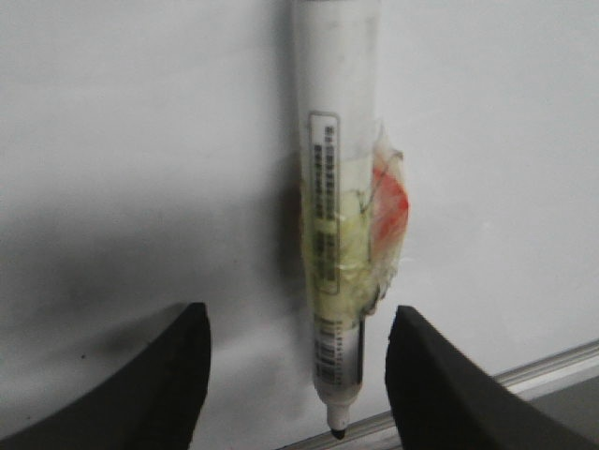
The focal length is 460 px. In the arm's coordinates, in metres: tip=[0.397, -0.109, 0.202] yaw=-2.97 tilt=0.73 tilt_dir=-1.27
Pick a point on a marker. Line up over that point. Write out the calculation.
Marker: at (335, 30)
Spot straight below the gripper: (306, 347)
Gap right in the picture ≈ 0.011 m
Gap up in the picture ≈ 0.044 m
Picture right, in the arm's axes = (cos(yaw), sin(yaw)) = (cos(-2.97), sin(-2.97)) = (-0.985, -0.171)
Picture up, in the arm's axes = (-sin(yaw), cos(yaw)) = (0.171, -0.985)
Move = gap right × picture right + gap up × picture up = 0.011 × (-0.985, -0.171) + 0.044 × (0.171, -0.985) = (-0.003, -0.045) m
Goal = tip + move = (0.397, -0.109) + (-0.003, -0.045) = (0.394, -0.154) m
Length of the move = √((-0.003)² + (-0.045)²) = 0.045 m
Already lined up (within 0.02 m)? 0.045 ≥ 0.02, so no
